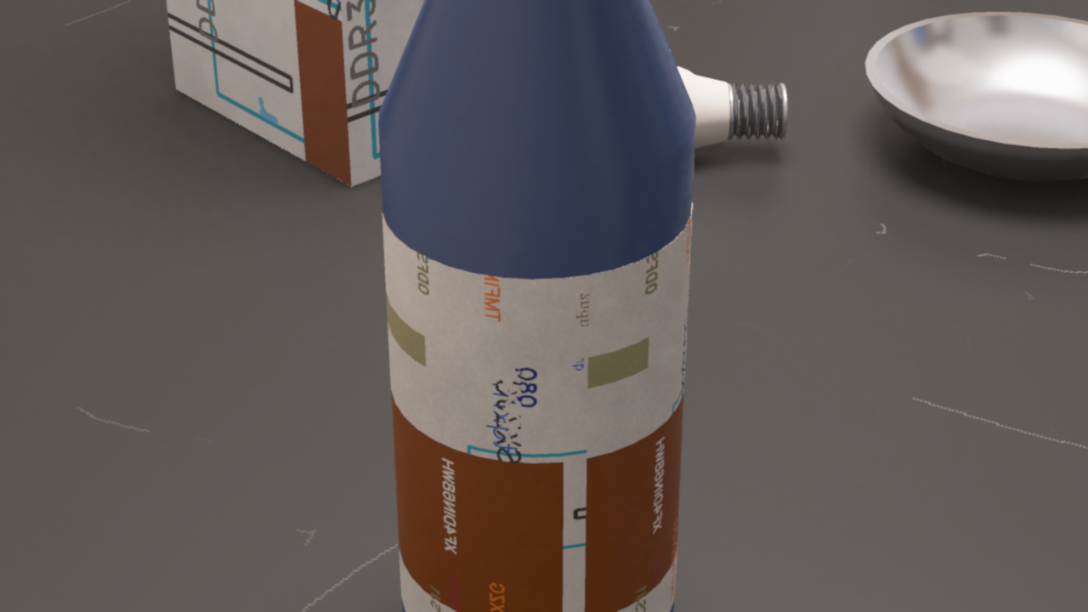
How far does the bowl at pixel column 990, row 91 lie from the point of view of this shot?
59.3 centimetres
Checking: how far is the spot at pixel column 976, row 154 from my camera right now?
53.0 centimetres
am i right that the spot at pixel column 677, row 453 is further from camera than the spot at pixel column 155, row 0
No
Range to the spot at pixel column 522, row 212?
30.1 centimetres
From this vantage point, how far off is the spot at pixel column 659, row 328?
32.3 centimetres
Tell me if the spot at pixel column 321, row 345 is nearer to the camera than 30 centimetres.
No
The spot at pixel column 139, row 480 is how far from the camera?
42.8 centimetres
